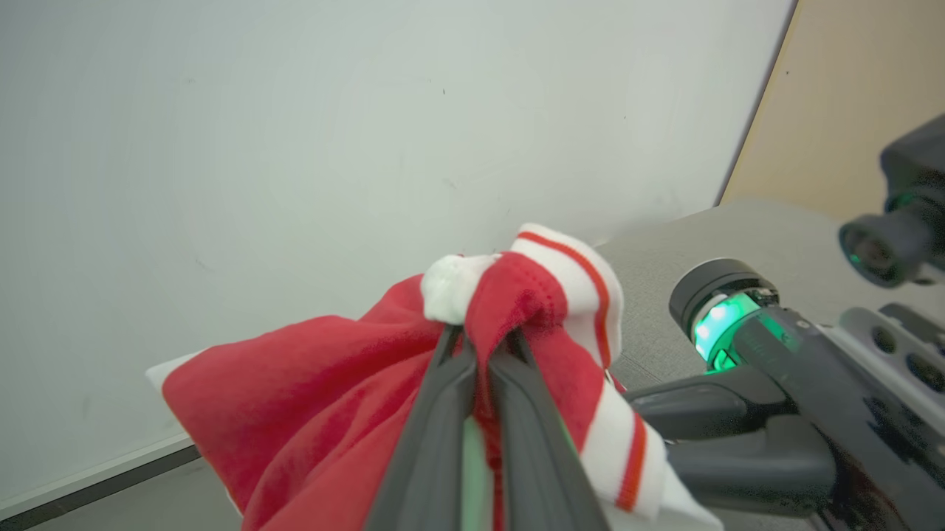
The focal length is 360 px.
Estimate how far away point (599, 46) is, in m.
0.78
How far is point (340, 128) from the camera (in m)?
0.55
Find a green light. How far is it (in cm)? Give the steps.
Pixel: (736, 307)
Edge pixels: (708, 363), (736, 295)
Apparent size = sqrt((736 - 708)**2 + (363 - 295)**2) = 74 px
Physical size ~ 3.4 cm
Depth = focal length * physical size / apparent size = 360 * 3.4 / 74 = 16.5 cm
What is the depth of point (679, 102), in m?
1.07
